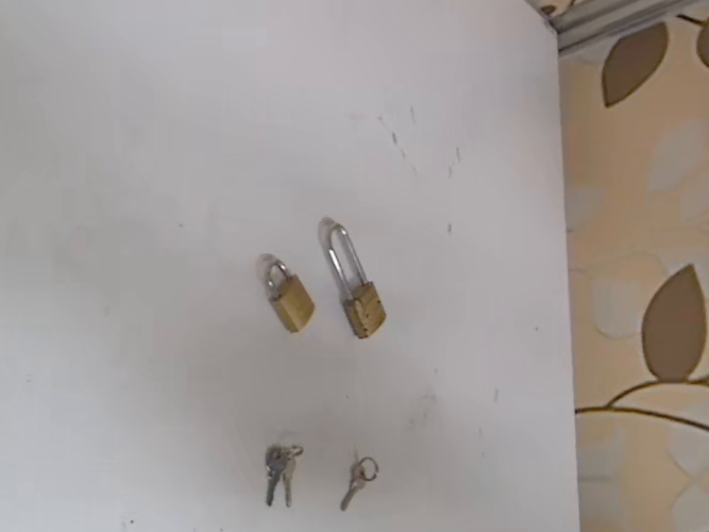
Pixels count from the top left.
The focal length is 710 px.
**Question:** what depth is the spot at (409, 65) at
**Answer:** Its depth is about 24.2 inches.

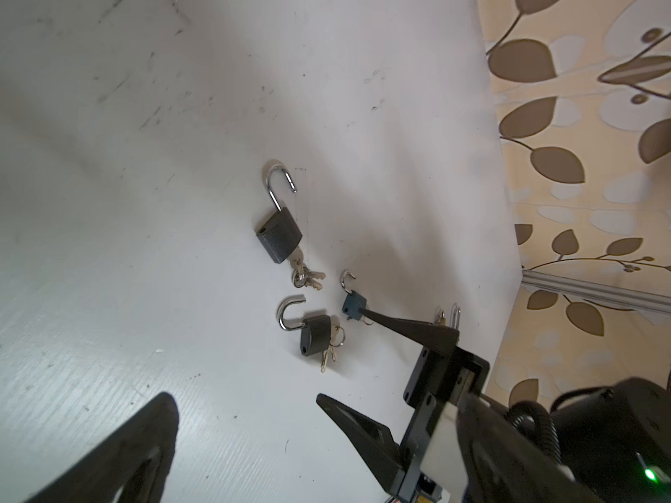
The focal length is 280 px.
**Question:** what depth is the spot at (574, 445) at
**Answer:** Its depth is about 7.5 inches.

